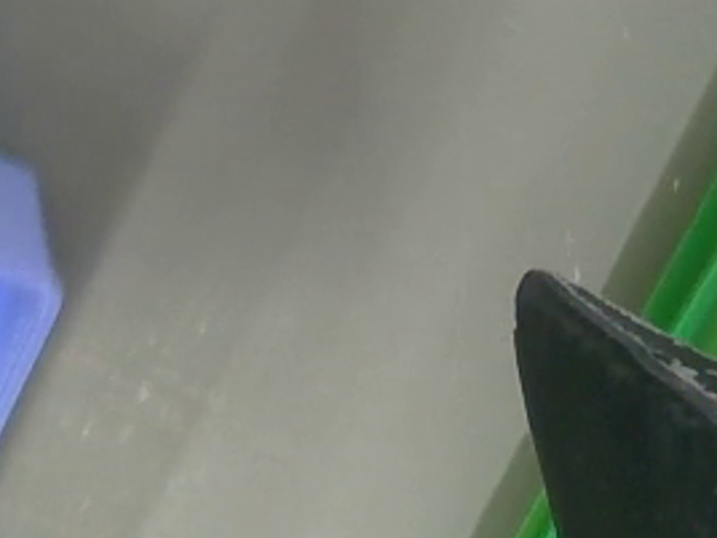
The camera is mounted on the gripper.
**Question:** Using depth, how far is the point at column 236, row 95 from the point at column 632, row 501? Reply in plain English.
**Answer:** It comes to 11.3 centimetres.

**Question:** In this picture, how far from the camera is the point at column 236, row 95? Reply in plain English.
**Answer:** Its depth is about 19.9 centimetres.

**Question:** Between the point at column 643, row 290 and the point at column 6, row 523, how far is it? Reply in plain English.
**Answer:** ~14.2 centimetres

